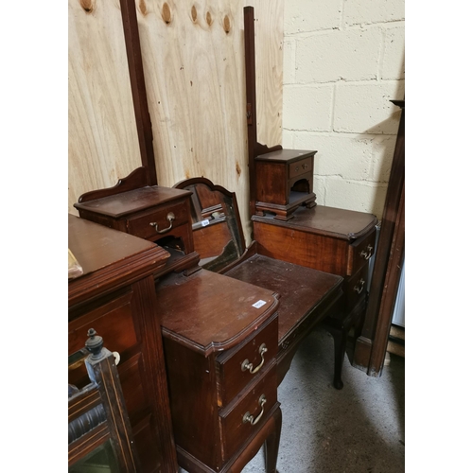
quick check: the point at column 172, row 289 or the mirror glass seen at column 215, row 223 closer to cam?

point at column 172, row 289

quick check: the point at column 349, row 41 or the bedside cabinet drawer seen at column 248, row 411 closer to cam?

bedside cabinet drawer seen at column 248, row 411

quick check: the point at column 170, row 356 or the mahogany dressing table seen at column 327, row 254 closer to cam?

point at column 170, row 356

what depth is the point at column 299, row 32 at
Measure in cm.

222.1

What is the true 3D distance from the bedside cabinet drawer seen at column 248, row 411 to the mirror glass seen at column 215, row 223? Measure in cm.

77.7

